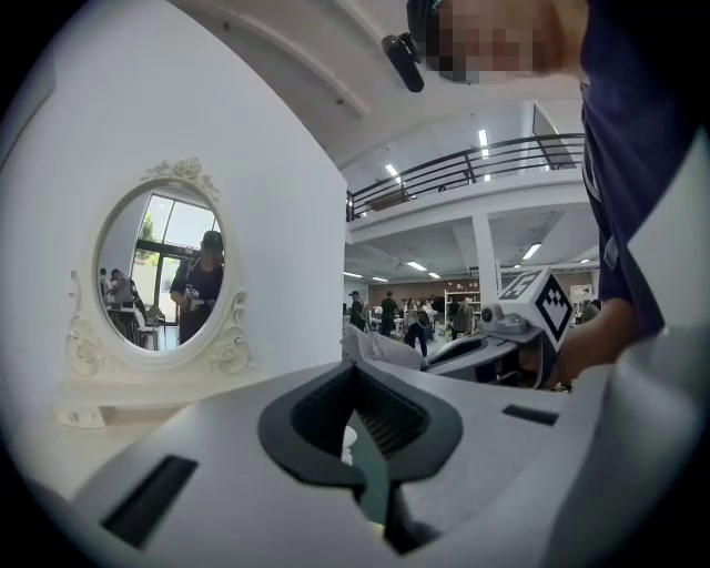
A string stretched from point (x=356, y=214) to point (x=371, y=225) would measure 62 centimetres.
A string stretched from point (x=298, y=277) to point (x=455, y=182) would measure 291 centimetres.
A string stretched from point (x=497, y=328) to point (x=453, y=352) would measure 6 centimetres.
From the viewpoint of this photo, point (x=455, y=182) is 227 centimetres away.
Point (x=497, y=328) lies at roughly 16 centimetres from the camera.
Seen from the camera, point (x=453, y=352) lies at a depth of 18 centimetres.
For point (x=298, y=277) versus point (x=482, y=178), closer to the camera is point (x=298, y=277).
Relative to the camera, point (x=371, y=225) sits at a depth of 317 centimetres.
